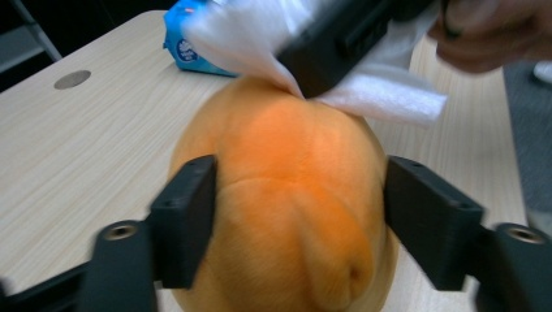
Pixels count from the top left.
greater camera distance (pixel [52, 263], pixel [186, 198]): pixel [52, 263]
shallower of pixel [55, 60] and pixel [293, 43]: pixel [293, 43]
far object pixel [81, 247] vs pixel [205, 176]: pixel [81, 247]
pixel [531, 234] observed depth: 6.2 centimetres
